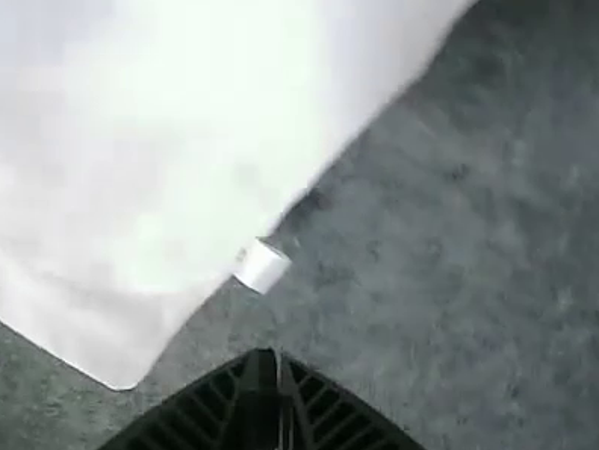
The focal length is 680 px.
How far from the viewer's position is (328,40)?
0.629 feet

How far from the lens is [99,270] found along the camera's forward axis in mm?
219

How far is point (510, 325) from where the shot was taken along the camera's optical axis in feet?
0.715

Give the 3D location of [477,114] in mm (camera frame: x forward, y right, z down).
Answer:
(196, 51, -32)

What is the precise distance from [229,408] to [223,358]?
11.6 cm

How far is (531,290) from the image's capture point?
0.214 meters

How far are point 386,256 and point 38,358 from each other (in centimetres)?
12.2

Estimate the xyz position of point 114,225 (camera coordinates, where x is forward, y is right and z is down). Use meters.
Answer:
(0.213, -0.057, 0.000)

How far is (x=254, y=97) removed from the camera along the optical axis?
198mm

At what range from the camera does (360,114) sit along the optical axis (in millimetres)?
198

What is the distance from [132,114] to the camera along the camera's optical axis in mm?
201

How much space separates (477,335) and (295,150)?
0.277 feet

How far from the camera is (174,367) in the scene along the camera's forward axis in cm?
23.0

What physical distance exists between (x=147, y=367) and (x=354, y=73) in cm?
11.8

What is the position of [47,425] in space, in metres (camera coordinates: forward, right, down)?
(0.241, -0.089, 0.070)

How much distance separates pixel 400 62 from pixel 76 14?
0.296ft

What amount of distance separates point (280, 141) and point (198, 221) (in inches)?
1.42

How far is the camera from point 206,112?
7.88 inches
